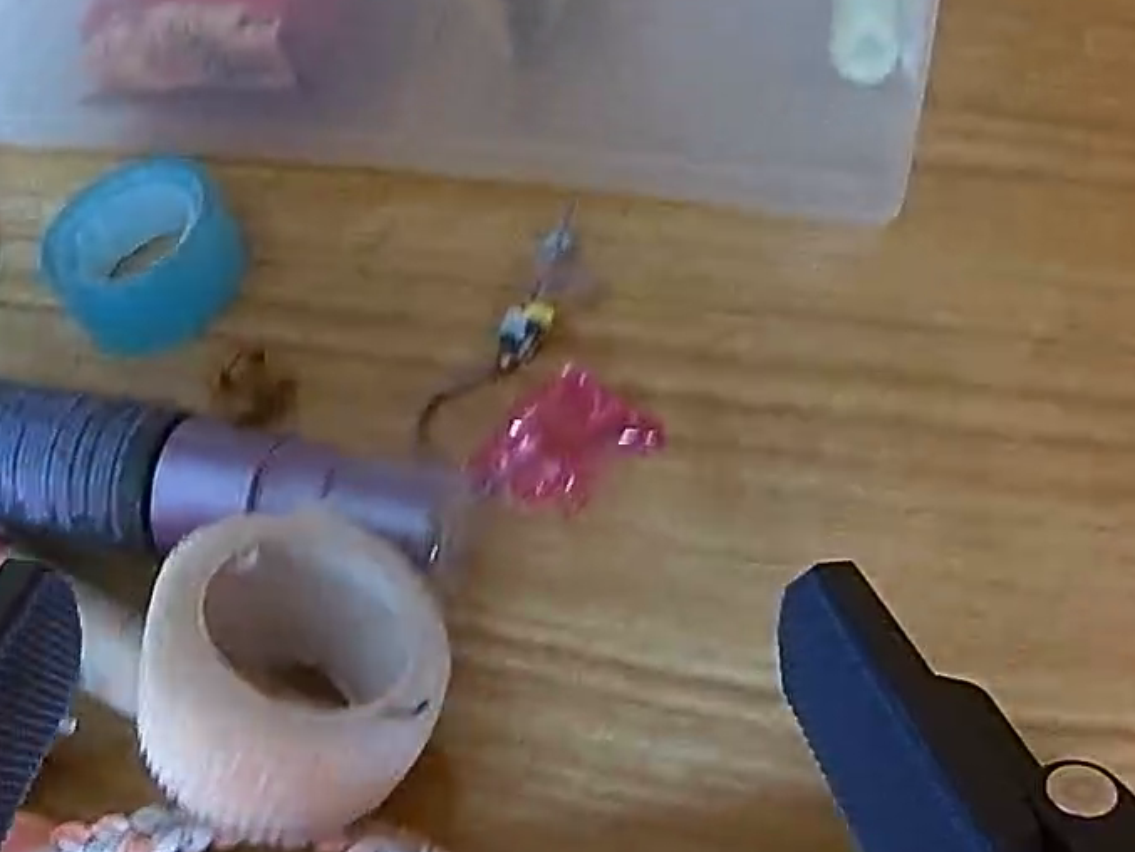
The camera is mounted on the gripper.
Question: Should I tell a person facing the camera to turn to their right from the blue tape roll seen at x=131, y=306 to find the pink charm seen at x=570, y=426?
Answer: no

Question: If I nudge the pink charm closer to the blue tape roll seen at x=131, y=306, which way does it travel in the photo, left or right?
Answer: left

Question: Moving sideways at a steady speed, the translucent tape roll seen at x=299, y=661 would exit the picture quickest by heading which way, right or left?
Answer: left

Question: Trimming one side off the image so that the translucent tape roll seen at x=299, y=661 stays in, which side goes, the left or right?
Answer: right

